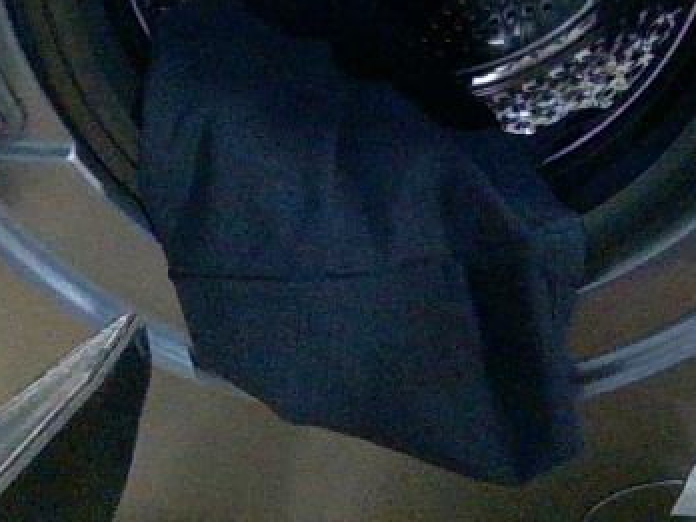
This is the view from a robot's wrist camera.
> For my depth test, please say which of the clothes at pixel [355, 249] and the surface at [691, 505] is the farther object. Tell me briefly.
The surface at [691, 505], by depth.
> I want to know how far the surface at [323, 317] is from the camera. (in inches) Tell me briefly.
About 17 inches.
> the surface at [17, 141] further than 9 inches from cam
yes
